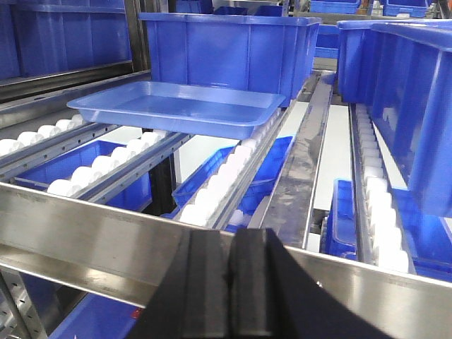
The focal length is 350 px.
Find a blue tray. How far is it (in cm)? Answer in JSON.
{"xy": [176, 106], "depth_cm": 68.0}
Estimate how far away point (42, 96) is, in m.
0.632
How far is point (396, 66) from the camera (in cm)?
49.8
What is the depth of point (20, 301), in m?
0.663
